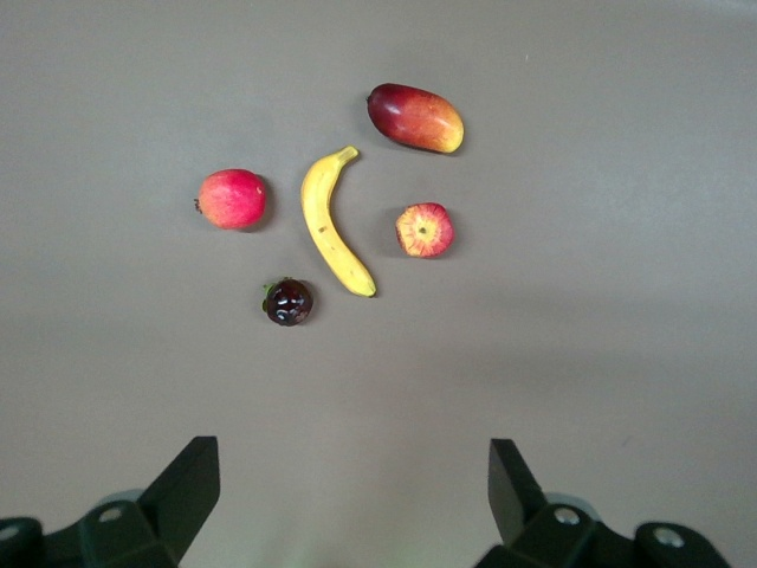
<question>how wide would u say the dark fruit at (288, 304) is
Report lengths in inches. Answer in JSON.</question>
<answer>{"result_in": 2.3}</answer>
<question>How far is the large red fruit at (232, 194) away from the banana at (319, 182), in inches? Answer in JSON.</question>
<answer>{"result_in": 4.1}</answer>
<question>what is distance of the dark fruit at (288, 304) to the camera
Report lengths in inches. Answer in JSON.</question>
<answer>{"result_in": 22.6}</answer>
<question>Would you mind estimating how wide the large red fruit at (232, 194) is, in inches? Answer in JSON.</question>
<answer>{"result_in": 3.2}</answer>
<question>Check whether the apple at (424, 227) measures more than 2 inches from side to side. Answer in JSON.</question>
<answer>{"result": true}</answer>
